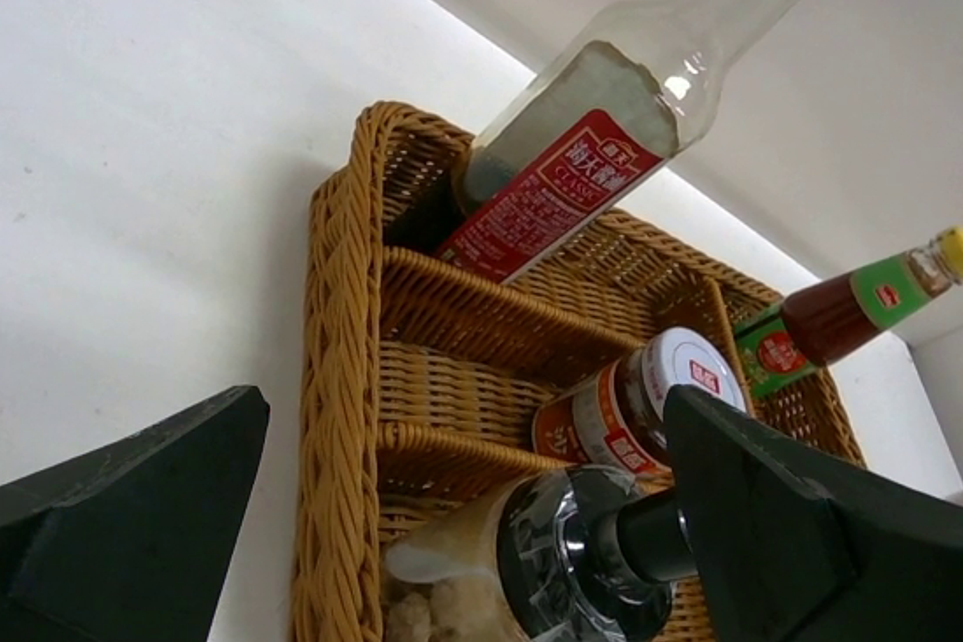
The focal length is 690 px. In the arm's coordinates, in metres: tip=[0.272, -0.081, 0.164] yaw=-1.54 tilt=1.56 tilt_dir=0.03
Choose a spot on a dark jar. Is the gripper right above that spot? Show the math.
Dark jar: at (549, 570)
Where the gripper would land: (213, 585)
Offset right in the image ≈ 0.058 m
Offset up in the image ≈ -0.015 m (measured parallel to the ground, though from here the point appears above the landing spot)
Image right, in the arm's axes = (cos(yaw), sin(yaw)) = (cos(-1.54), sin(-1.54)) = (0.031, -1.000)
Image up, in the arm's axes = (-sin(yaw), cos(yaw)) = (1.000, 0.031)
Move = offset right × image right + offset up × image up = 0.058 × (0.031, -1.000) + (-0.015) × (1.000, 0.031) = (-0.013, -0.058) m
Target = tip + move = (0.272, -0.081) + (-0.013, -0.058) = (0.259, -0.139) m
Distance to move = √((-0.013)² + (-0.058)²) = 0.059 m
Lined up (within 0.02 m)? 0.059 ≥ 0.02, so no
